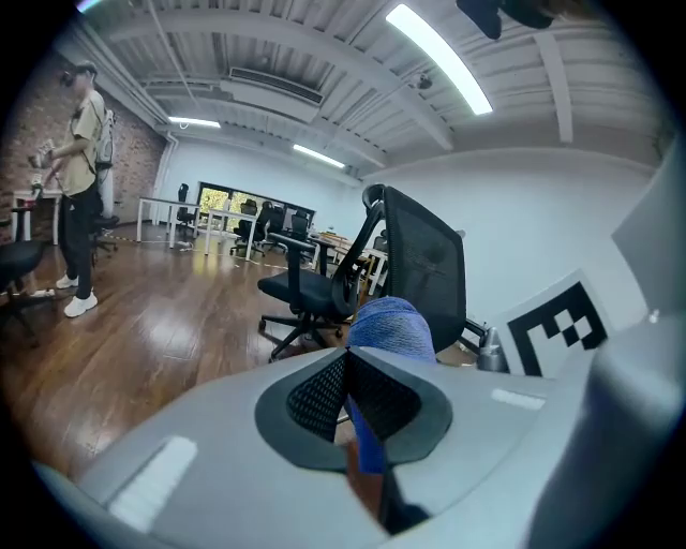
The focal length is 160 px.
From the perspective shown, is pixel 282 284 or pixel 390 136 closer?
pixel 282 284

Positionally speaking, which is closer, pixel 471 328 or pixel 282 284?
pixel 471 328

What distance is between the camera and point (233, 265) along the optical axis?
215.1 cm

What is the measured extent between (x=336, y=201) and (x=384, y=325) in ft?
16.642

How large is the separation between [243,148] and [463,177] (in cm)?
490.1

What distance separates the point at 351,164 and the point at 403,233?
472.9cm

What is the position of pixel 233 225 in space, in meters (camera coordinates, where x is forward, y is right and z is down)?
(3.773, -2.943, -1.166)

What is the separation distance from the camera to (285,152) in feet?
11.029

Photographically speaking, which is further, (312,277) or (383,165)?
(383,165)

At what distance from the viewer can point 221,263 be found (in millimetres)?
2078

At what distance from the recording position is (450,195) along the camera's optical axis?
209.2 centimetres

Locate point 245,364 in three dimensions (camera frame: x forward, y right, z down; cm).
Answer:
(77.0, -55.8, 54.2)

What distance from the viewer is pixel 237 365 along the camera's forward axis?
73.7cm

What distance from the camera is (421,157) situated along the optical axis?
98.13 inches

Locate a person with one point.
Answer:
[77,181]

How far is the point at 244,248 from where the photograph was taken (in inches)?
118.91

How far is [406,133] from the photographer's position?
2.339m

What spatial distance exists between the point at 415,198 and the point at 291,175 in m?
3.323
